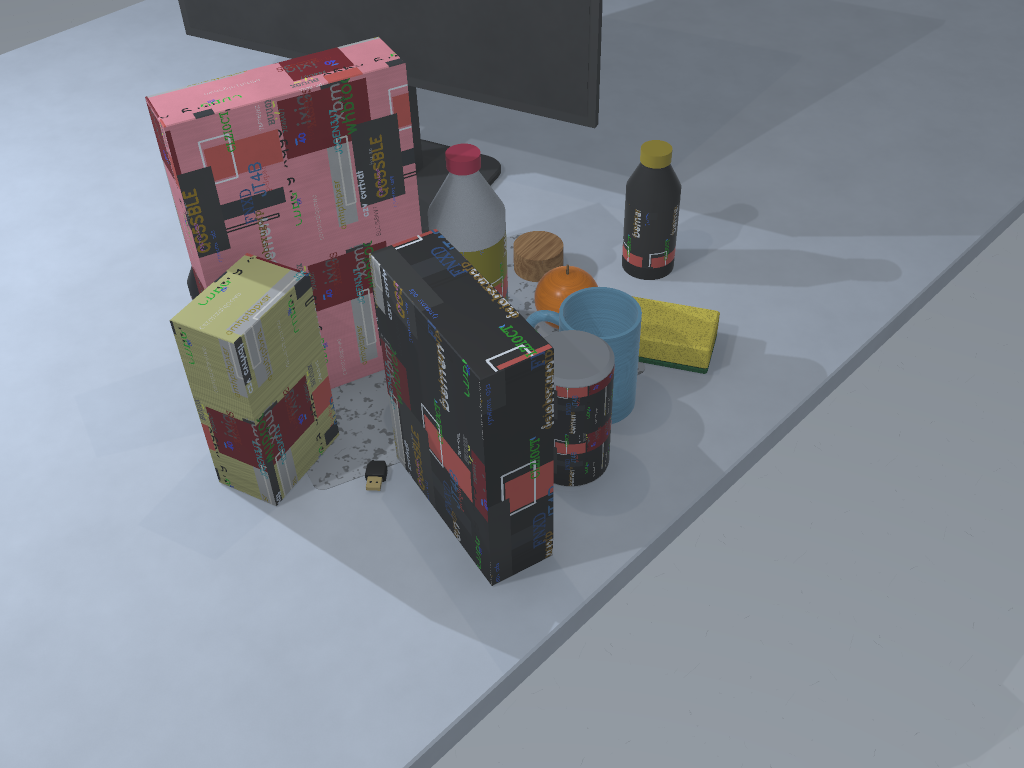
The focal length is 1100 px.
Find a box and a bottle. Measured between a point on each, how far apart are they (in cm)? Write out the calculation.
Box: pixel (258, 376), depth ≈ 82.5 cm
Bottle: pixel (651, 214), depth ≈ 106.3 cm
Difference across the image ≈ 36.2 cm
Depth difference = 106.3 - 82.5 = 23.8 cm
Distance = sqrt(difference across the image^2 + depth difference^2) = sqrt(36.2^2 + 23.8^2) = 43.3 cm
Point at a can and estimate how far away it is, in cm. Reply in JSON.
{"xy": [581, 406], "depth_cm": 84.9}
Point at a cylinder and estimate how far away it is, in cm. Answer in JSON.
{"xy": [537, 254], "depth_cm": 110.7}
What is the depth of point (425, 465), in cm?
87.7
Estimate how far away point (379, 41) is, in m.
0.867
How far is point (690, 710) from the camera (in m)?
1.458
